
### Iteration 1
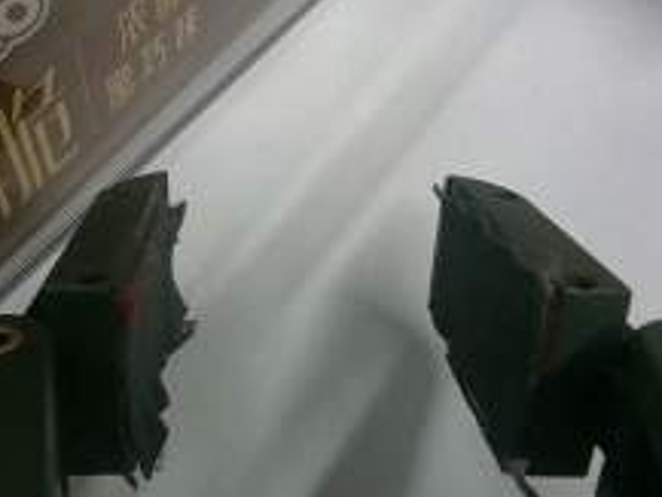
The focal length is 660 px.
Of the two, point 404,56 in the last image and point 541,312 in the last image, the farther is point 404,56 in the last image.
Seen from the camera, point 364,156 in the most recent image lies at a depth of 13.5 cm.

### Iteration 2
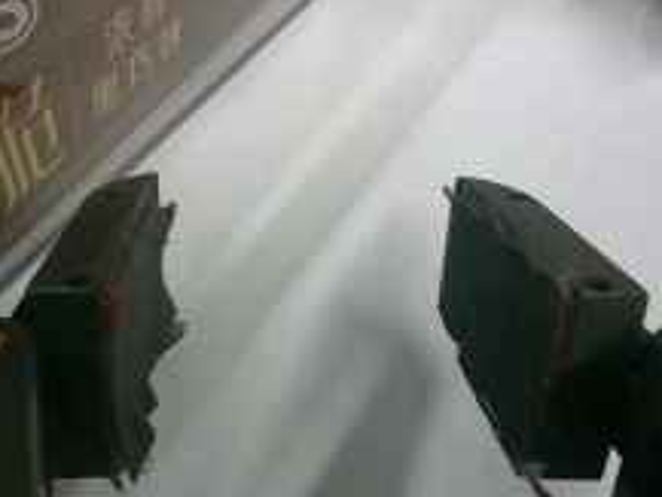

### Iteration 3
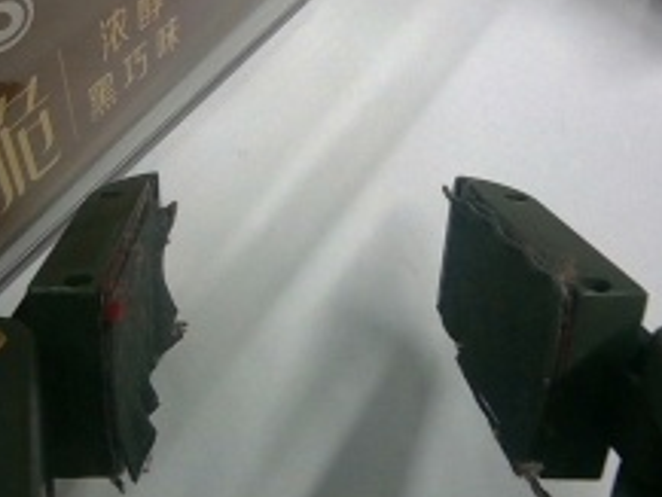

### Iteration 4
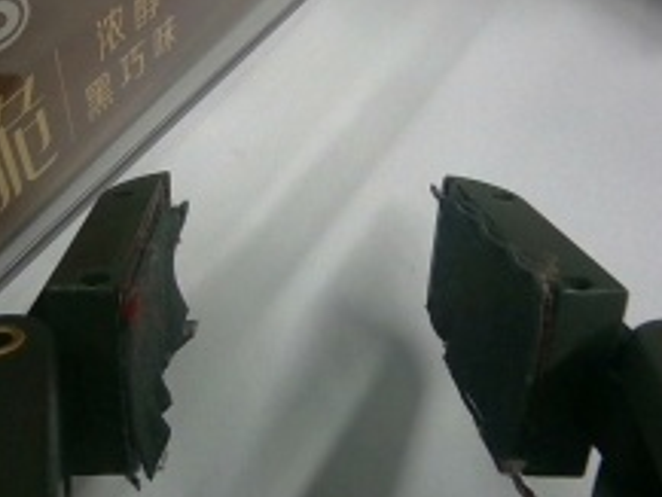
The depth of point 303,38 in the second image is 15.3 cm.
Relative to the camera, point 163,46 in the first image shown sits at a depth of 11.1 cm.
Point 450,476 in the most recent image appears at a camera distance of 11.0 cm.
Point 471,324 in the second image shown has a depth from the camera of 9.1 cm.
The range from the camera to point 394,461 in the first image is 10.8 cm.
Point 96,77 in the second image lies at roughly 10.0 cm from the camera.
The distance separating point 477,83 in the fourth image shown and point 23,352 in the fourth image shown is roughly 12.2 cm.
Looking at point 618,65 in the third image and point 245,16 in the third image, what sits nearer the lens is point 245,16 in the third image.
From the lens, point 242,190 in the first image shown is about 12.7 cm away.
